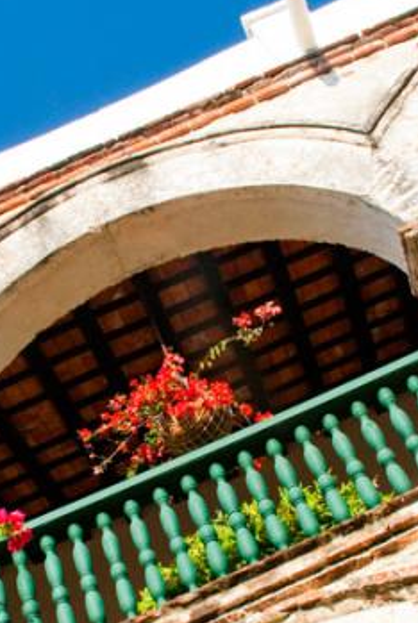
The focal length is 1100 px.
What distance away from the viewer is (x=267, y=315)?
762 cm

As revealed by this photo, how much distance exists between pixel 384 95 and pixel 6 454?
4150mm

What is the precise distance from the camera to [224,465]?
5.67m

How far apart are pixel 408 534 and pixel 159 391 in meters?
2.45

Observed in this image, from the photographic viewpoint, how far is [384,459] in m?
5.19

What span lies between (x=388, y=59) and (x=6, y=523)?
4.42m

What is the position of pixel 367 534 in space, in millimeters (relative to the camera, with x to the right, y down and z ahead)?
(700, 987, 4811)

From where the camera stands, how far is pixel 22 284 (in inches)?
285

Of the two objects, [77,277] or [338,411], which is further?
[77,277]

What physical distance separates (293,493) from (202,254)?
3.36 metres

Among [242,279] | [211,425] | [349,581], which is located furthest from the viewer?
[242,279]

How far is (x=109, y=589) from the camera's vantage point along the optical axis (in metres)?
9.14

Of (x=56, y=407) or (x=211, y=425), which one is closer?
(x=211, y=425)

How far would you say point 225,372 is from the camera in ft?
29.9

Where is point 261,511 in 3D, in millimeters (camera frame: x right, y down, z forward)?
(249, 945, 5136)

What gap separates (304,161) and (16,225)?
1991 mm

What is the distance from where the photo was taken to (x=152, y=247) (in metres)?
7.51

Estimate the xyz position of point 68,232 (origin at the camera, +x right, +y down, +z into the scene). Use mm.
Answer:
(-938, -521, 7377)

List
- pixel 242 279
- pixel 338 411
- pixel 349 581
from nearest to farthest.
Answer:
1. pixel 349 581
2. pixel 338 411
3. pixel 242 279

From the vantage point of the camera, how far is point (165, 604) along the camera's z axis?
4.86m

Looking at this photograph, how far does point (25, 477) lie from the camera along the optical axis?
925cm

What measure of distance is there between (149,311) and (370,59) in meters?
2.43

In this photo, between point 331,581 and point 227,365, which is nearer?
point 331,581
